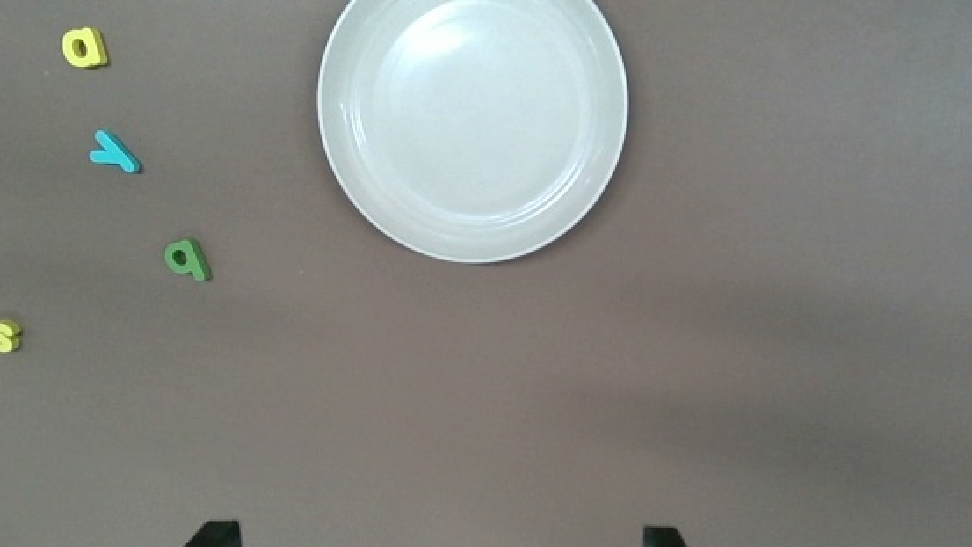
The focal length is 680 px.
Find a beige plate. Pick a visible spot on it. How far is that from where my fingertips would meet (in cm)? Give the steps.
Where the fingertips would meet: pixel (448, 540), depth ≈ 16.4 cm
Beige plate: pixel (473, 99), depth ≈ 45.0 cm
Ahead = object depth - fingertip depth = 45.0 - 16.4 = 28.6 cm
Right of the fingertips ≈ -0.2 cm
Down from the fingertips ≈ -18.8 cm
Total distance = √(ahead² + right² + down²) = √(28.6² + (-0.2)² + (-18.8)²) = 34.2 cm
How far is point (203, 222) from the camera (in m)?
0.496
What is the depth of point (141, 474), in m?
0.561
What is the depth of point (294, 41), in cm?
45.5
